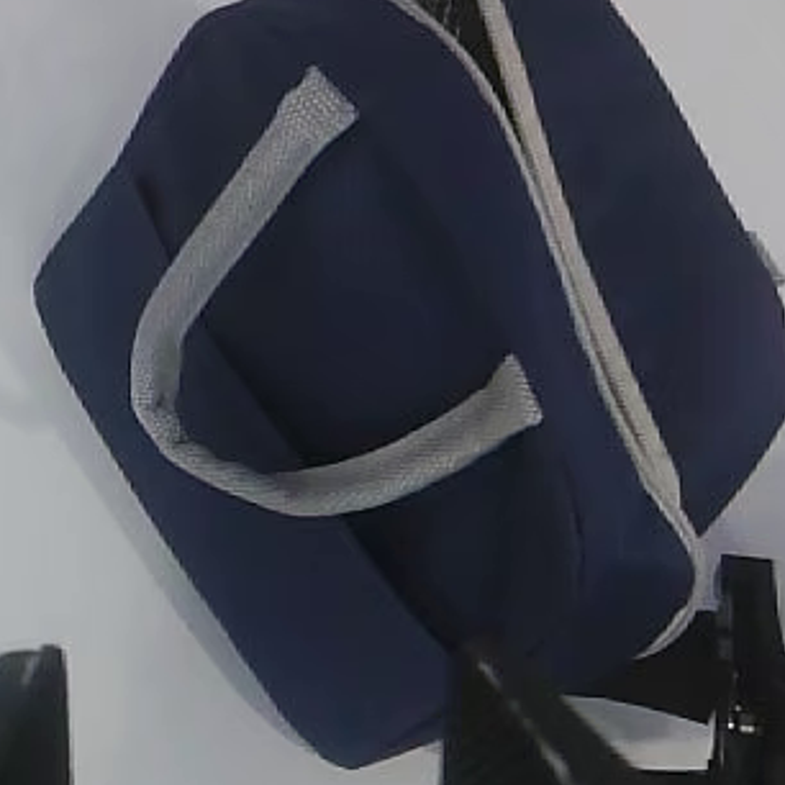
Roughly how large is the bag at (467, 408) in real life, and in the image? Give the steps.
Actual size ≈ 22.8 cm
Endpoints: (236, 5), (615, 666)
Size in the image = √((615 - 236)² + (666 - 5)²) = 762 px
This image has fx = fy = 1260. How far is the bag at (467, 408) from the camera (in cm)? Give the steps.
Distance from the camera = focal length · actual size / size in the image = 1260 · 22.8 / 762 = 37.7 cm
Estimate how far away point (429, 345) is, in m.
0.362
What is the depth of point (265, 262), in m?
0.389
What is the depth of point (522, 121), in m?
0.374
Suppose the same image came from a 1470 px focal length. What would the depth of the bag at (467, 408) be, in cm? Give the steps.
Distance from the camera = focal length · actual size / size in the image = 1470 · 22.8 / 762 = 44.0 cm
